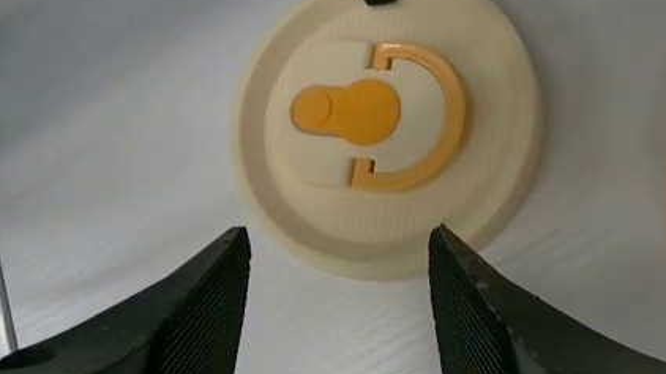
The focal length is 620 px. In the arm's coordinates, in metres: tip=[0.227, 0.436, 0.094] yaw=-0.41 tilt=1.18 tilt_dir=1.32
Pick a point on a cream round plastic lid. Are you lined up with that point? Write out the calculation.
Cream round plastic lid: pixel (389, 120)
Spot straight below the gripper: (402, 269)
Offset right in the picture ≈ -0.003 m
Offset up in the picture ≈ 0.051 m
Picture right, in the arm's axes = (cos(yaw), sin(yaw)) = (cos(-0.41), sin(-0.41)) = (0.917, -0.399)
Picture up, in the arm's axes = (-sin(yaw), cos(yaw)) = (0.399, 0.917)
Move = offset right · picture right + offset up · picture up = -0.003 · (0.917, -0.399) + 0.051 · (0.399, 0.917) = (0.018, 0.048) m
Goal = tip + move = (0.227, 0.436) + (0.018, 0.048) = (0.245, 0.484) m
Length of the move = √(0.018² + 0.048²) = 0.051 m
Lined up (within 0.02 m)? 0.051 ≥ 0.02, so no
